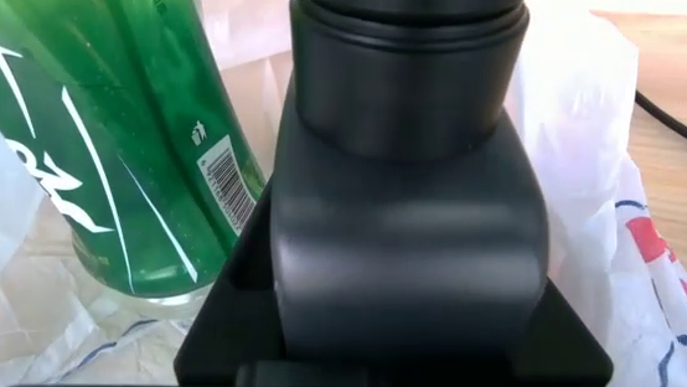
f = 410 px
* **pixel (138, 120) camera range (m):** 0.104
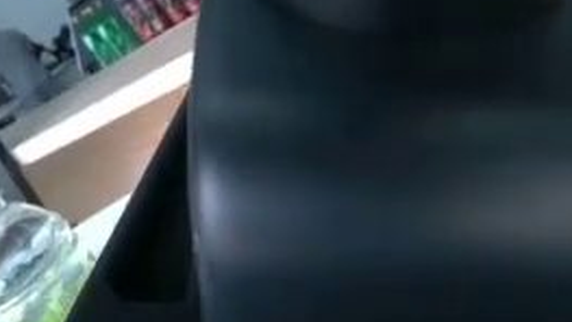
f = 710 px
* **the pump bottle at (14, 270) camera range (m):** 0.367
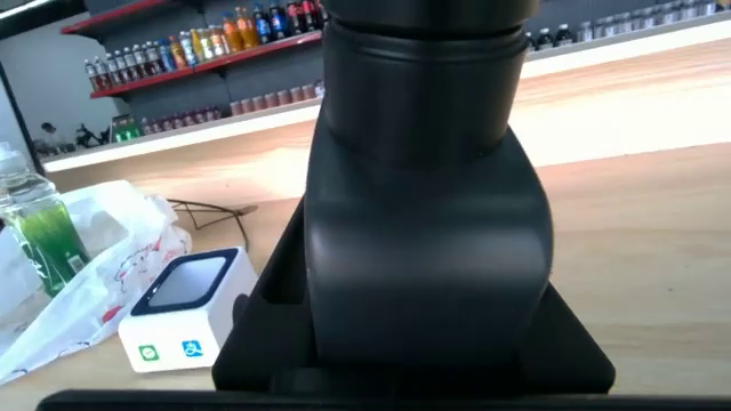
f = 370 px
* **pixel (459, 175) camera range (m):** 0.063
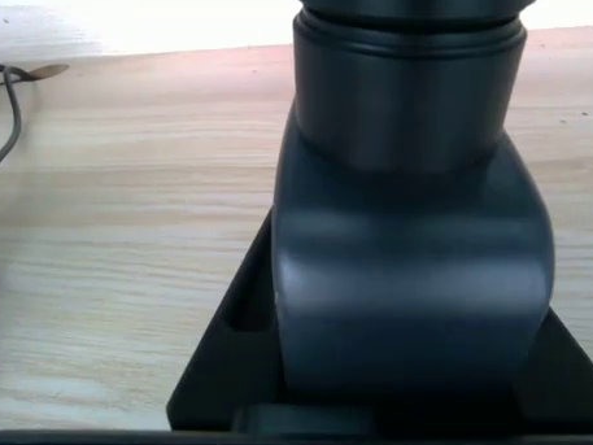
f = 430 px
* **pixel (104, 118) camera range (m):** 0.369
